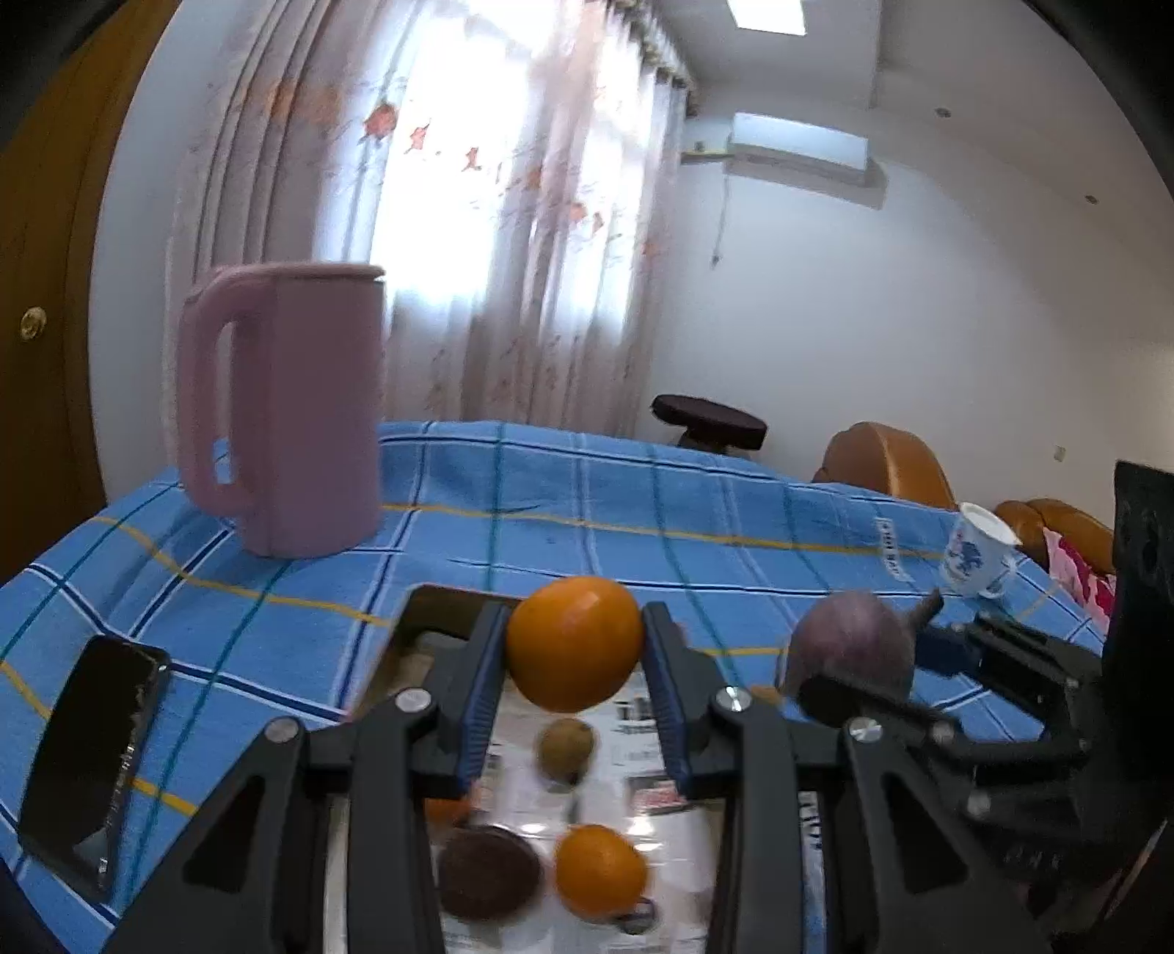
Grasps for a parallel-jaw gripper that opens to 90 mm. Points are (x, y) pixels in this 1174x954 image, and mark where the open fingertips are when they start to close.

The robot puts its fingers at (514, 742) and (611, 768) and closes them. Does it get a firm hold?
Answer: Yes

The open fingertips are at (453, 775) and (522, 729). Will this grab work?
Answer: No

